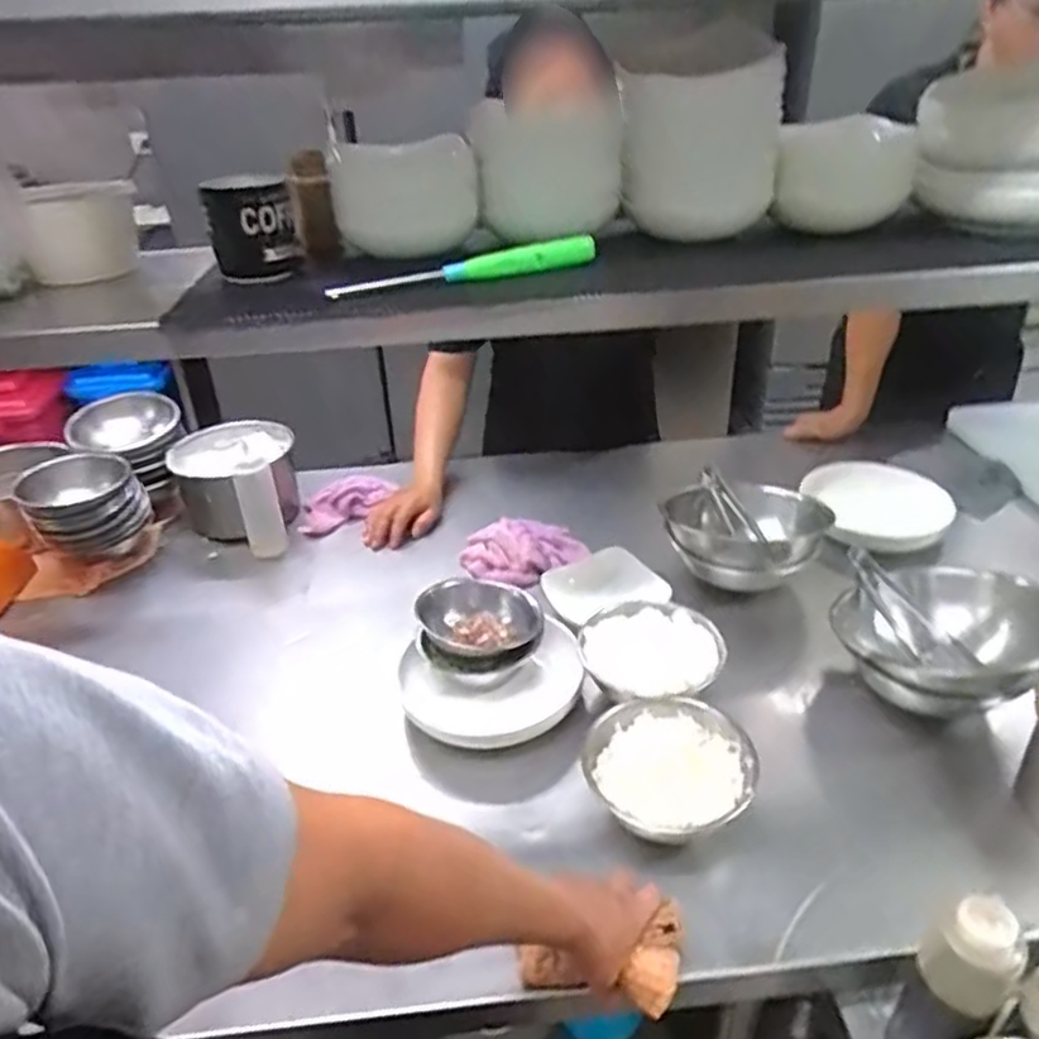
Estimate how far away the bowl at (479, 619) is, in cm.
101.6
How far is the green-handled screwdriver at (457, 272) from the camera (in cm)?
77.6
